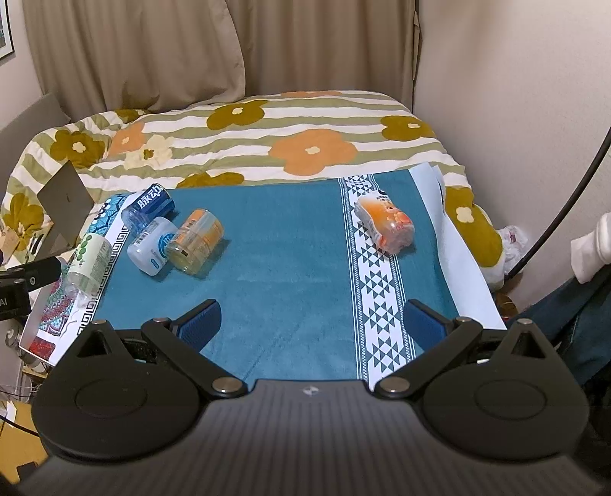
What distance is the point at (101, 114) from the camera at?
122.1 centimeters
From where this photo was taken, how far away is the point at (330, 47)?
126.5 centimeters
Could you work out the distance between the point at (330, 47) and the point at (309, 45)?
11.2 centimeters
